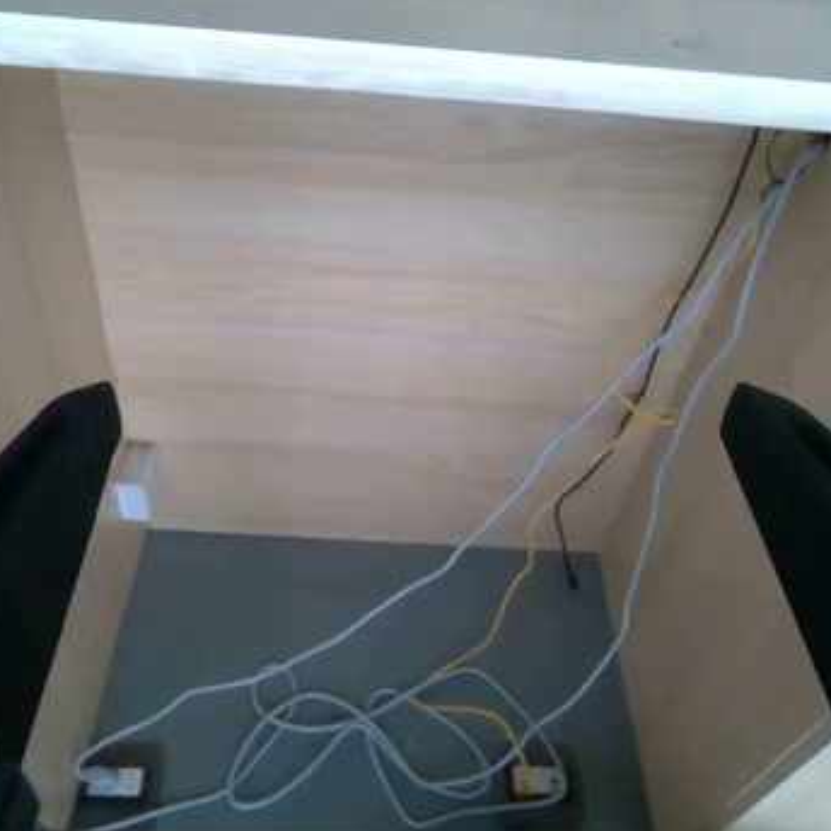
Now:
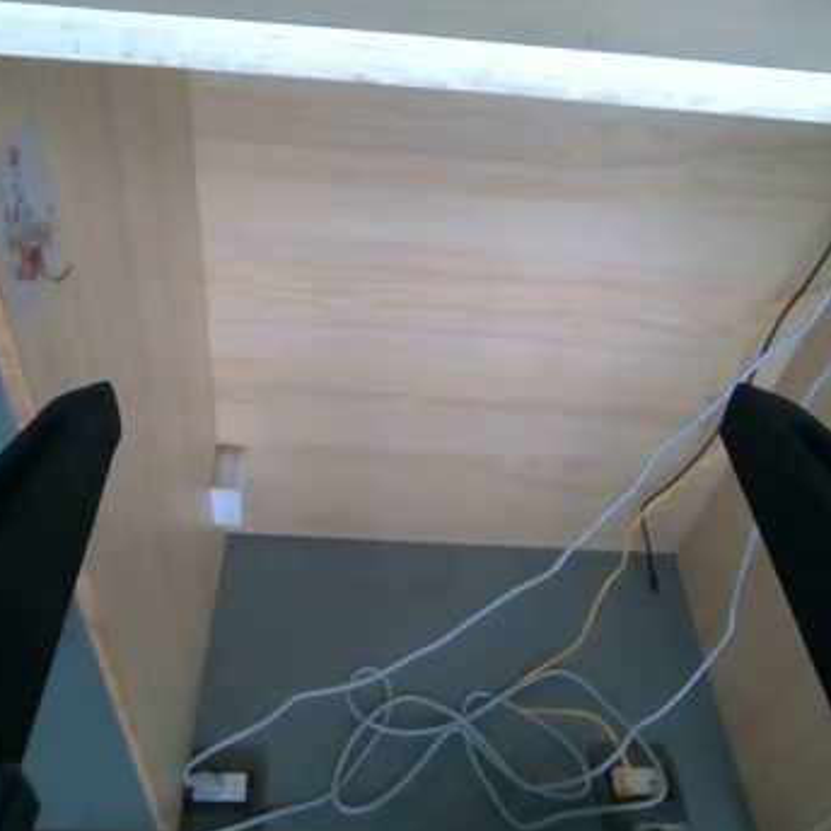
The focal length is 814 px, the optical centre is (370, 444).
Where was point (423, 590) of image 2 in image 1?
[338, 587]
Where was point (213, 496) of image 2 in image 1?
[120, 492]
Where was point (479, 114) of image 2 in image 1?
[344, 109]
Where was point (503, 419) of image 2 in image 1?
[407, 415]
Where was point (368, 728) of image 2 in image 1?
[269, 724]
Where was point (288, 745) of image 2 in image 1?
[187, 740]
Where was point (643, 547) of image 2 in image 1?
[559, 545]
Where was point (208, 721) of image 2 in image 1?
[109, 715]
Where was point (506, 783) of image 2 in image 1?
[404, 780]
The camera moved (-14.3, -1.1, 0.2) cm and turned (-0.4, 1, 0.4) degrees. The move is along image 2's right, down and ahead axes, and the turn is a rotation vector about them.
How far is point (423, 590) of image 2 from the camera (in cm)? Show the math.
Match in image 1: (338, 587)
Lens distortion: small
Without the rotation = (338, 587) rotated by (0.4, -1, -0.4) degrees = (325, 582)
Shift in x = 325 - 423 = -98 px
Pixels from centre = 325 - 370 = -45 px
Depth = (focal length * move right - pixels from centre * move ahead) / shift = (814 * (-14.3) - (-45) * 0.2) / (-98) = (-11640.2 - (-9)) / (-98) = -11631.2 / (-98) = 118.7 cm
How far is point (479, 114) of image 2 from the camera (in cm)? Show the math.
Match in image 1: (344, 109)
Lens distortion: small
Without the rotation = (344, 109) rotated by (0.4, -1, -0.4) degrees = (327, 102)
Shift in x = 327 - 479 = -152 px
Pixels from centre = 327 - 370 = -43 px
Depth = (focal length * move right - pixels from centre * move ahead) / shift = (814 * (-14.3) - (-43) * 0.2) / (-152) = (-11640.2 - (-8.6)) / (-152) = -11631.6 / (-152) = 76.5 cm
